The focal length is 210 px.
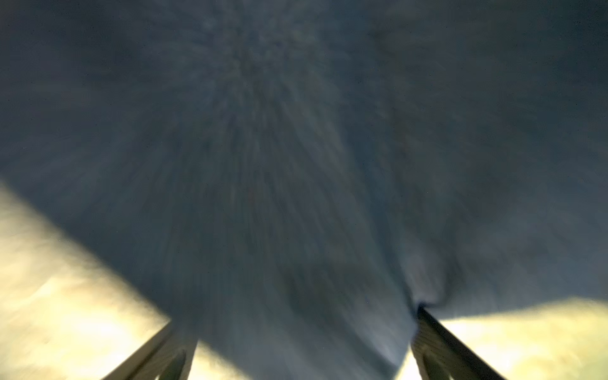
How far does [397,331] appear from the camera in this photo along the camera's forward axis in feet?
0.371

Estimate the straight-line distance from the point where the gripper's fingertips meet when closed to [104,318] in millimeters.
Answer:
100

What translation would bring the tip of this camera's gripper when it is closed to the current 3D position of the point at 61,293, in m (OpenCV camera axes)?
(-0.107, -0.010, 0.002)

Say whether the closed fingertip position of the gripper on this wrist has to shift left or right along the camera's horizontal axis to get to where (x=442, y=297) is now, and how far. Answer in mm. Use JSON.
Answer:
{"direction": "right", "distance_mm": 75}

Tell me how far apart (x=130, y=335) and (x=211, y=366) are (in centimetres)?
5.1

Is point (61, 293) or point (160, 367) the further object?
point (61, 293)

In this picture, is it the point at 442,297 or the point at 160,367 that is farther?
the point at 442,297

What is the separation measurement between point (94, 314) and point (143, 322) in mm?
23

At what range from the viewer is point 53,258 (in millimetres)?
86

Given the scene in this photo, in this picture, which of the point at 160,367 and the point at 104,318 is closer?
the point at 160,367

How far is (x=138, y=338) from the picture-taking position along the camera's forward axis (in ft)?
0.390

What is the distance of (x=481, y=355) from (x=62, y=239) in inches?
9.77

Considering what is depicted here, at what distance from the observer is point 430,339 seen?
76mm

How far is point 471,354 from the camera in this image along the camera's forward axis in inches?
2.59

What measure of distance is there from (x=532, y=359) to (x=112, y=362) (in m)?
0.288

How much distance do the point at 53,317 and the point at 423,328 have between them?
0.171m

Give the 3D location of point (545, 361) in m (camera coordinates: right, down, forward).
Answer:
(0.184, 0.115, 0.158)

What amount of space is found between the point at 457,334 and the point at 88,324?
20.9 centimetres

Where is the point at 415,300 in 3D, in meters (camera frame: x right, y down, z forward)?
(0.059, 0.050, 0.108)

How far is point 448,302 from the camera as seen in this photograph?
11.1 cm

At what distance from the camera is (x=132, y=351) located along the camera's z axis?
0.410 feet

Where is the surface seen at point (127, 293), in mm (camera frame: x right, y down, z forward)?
(-80, 43, 99)

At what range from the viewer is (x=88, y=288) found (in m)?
0.096

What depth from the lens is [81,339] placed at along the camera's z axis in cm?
11.7
